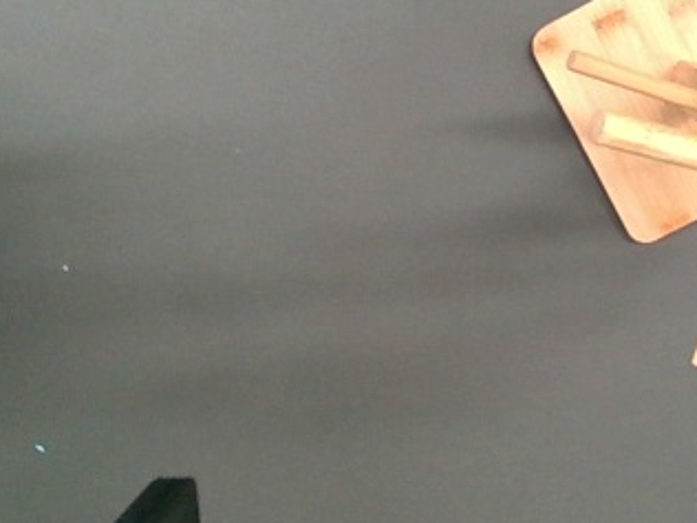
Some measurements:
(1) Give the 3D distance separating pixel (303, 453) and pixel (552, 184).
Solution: The estimated distance from pixel (552, 184) to pixel (303, 453) is 10.9 inches.
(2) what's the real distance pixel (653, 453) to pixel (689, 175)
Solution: Pixel (653, 453) and pixel (689, 175) are 8.3 inches apart.
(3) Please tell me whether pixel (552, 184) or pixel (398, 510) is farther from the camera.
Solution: From the camera's viewpoint, the farther of pixel (552, 184) and pixel (398, 510) is pixel (398, 510).
